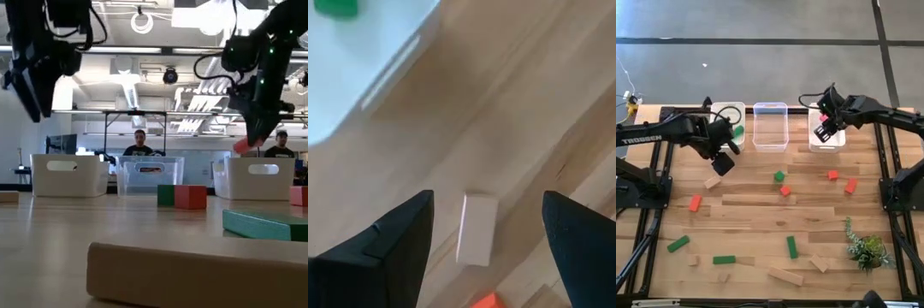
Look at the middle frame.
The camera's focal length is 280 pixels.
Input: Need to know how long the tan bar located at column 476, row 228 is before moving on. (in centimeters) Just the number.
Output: 6.4
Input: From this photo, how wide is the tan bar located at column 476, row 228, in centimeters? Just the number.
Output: 3.0
